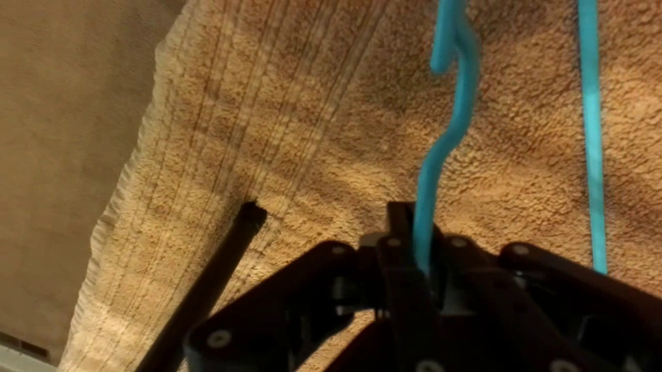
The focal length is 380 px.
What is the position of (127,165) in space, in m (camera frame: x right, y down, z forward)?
(-0.131, -0.014, 0.241)

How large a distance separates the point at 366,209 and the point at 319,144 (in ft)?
0.151

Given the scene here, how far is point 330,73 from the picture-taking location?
0.178 meters

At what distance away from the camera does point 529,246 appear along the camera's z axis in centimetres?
12.2

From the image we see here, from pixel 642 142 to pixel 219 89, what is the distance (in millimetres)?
201

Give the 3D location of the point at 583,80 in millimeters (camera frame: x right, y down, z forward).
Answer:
(105, -45, 160)

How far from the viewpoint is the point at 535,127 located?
0.170 meters

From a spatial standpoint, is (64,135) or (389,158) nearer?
(389,158)

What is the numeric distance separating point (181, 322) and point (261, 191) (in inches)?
3.32

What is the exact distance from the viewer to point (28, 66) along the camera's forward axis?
1.117 metres

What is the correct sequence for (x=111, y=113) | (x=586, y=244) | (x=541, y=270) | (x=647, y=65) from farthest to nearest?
(x=111, y=113)
(x=586, y=244)
(x=647, y=65)
(x=541, y=270)

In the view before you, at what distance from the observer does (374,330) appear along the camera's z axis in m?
0.091

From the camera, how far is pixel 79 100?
45.30 inches

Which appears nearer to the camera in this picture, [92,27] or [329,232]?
[329,232]

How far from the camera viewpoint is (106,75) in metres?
1.089

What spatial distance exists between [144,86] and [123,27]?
15.7cm

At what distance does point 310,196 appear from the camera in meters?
0.217

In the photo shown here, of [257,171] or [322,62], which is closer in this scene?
[322,62]

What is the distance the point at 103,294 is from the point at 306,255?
10.41 inches

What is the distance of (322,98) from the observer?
0.608ft

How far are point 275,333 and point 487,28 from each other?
0.142 m

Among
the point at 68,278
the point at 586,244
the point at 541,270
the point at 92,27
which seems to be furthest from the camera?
the point at 68,278

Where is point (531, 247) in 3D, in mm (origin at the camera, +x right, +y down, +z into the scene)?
(63, 19, 121)
